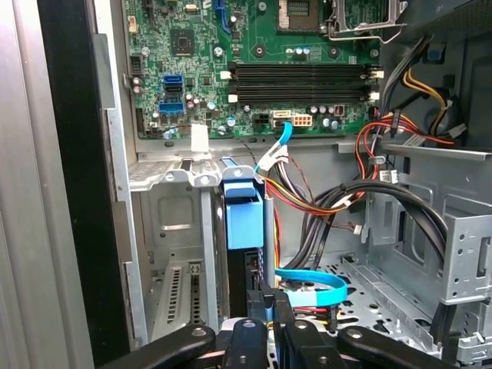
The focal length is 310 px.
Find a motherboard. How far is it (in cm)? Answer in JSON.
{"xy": [238, 67], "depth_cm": 28.7}
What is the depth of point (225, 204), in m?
0.170
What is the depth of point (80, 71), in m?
0.130
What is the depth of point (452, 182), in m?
0.232
